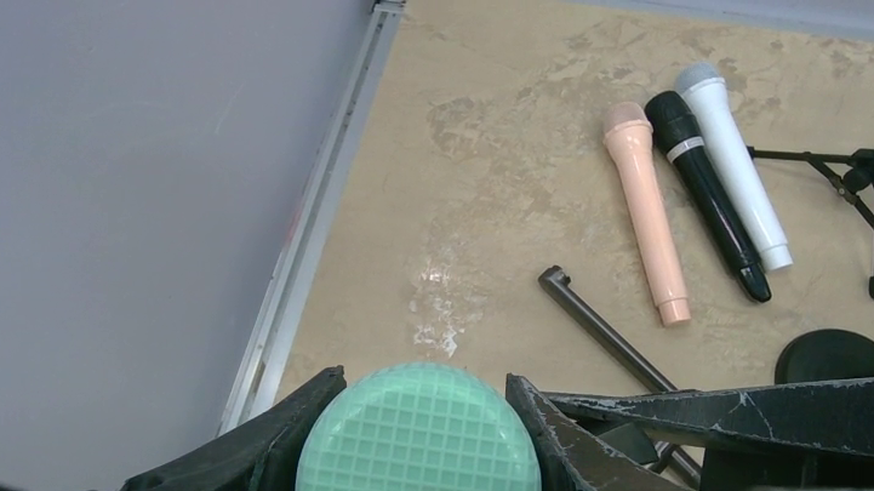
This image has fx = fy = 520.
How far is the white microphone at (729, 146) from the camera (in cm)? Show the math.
Actual span: about 23.1 cm
Opposite edges: (690, 65), (788, 266)
Apparent span = sqrt((788 - 690)^2 + (266 - 65)^2) = 224 px
Distance from the camera = focal length * actual span / apparent span = 520 * 23.1 / 224 = 53.6 cm
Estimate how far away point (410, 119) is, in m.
0.59
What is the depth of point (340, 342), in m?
0.52
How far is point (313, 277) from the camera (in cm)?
54.1
